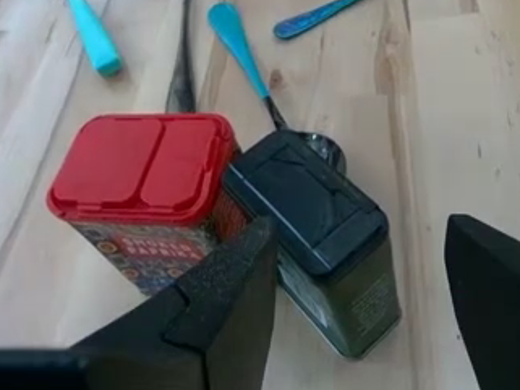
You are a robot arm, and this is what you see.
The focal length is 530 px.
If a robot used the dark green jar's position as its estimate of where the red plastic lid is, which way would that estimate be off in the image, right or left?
right
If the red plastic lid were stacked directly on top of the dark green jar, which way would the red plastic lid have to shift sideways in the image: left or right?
right
